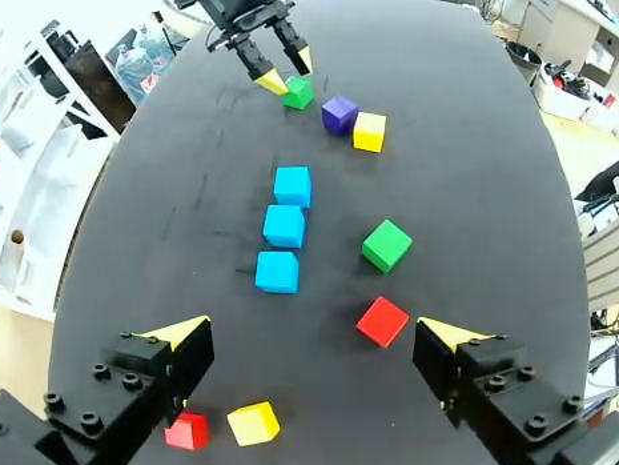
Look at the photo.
- Tell me the distance between the camera and the point at <92, 168>.
- 123.8 centimeters
- Given the point at <75, 199> and the point at <543, 321>, return the one closer to the camera.
- The point at <543, 321>
- Depth reading at the point at <96, 333>?
- 25.6 centimeters
- Report the depth value at the point at <95, 100>.
- 133.5 centimeters
- dist the point at <265, 257> to the point at <92, 168>?
- 162.6 centimeters
- Does the point at <317, 269> lie beyond 40 centimeters of the camera? Write 1 for yes and 0 for no.
- 0
